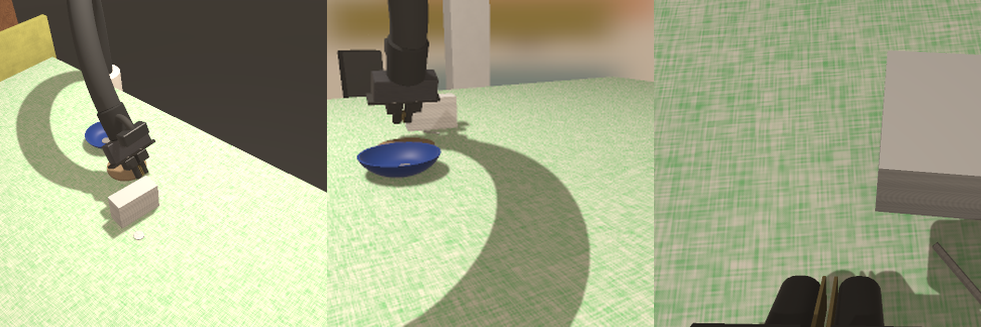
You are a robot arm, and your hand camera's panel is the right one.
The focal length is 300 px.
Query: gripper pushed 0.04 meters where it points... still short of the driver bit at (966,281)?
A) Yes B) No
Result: B
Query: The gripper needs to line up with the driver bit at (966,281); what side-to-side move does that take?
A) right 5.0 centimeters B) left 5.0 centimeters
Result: A
